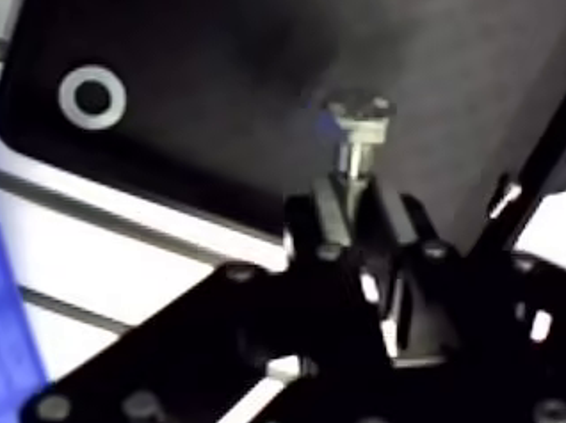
Q: Would a person carrying the washer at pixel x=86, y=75 over to the black tray at pixel x=447, y=0 have to move it toward the right or the left side of the photo?
A: right
Q: To get the washer onto the black tray at pixel x=447, y=0, is the required image direction down or up?
A: up
